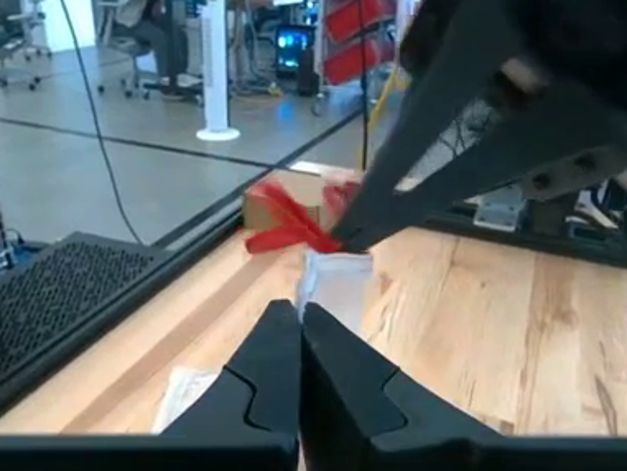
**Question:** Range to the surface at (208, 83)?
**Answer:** 3.52 m

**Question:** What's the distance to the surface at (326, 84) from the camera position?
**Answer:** 4.05 m

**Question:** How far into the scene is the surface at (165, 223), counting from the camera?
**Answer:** 2.43 m

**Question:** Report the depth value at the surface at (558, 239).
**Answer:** 0.70 m

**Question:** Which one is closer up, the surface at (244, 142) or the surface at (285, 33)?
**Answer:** the surface at (244, 142)

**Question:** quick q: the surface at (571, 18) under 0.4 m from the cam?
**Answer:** yes

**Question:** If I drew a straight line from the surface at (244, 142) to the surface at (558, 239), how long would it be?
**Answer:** 3.05 m

